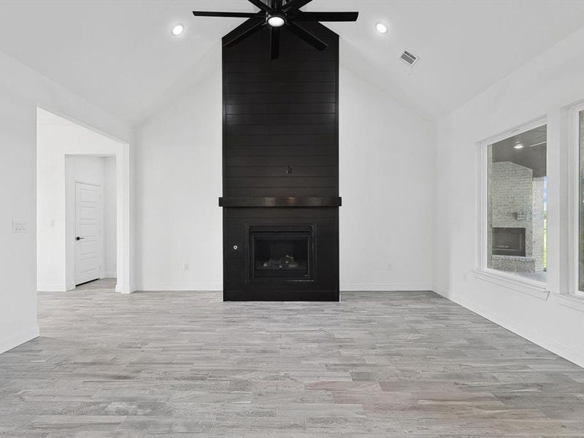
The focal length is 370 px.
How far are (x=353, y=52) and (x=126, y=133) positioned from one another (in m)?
3.77

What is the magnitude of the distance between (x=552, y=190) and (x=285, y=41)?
400 cm

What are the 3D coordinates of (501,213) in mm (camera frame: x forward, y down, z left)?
(4668, -67, -2569)

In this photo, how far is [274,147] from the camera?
18.3 ft

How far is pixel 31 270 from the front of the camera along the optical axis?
3763 millimetres

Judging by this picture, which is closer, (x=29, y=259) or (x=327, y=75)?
(x=29, y=259)

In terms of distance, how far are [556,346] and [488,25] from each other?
2.98 meters

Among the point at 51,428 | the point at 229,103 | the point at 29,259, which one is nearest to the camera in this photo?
the point at 51,428

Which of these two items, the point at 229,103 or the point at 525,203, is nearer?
the point at 525,203

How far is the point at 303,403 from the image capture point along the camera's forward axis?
2.45 metres

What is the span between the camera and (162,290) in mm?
6241

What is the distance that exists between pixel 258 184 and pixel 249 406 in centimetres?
363

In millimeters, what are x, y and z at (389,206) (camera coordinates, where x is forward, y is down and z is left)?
(6304, -214, -1627)

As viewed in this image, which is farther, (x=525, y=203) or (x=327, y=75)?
(x=327, y=75)

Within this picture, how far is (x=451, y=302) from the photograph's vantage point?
5434mm

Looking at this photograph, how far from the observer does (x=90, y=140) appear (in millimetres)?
6293

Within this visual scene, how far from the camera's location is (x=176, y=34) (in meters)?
4.62

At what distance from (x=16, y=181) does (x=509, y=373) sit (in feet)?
15.4

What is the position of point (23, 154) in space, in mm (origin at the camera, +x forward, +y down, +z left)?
(3669, -646, 2685)

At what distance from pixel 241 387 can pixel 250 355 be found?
0.63 m

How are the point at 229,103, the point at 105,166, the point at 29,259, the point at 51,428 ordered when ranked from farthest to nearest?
the point at 105,166 > the point at 229,103 > the point at 29,259 > the point at 51,428

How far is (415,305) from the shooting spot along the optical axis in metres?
5.23

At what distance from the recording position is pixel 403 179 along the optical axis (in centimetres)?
629
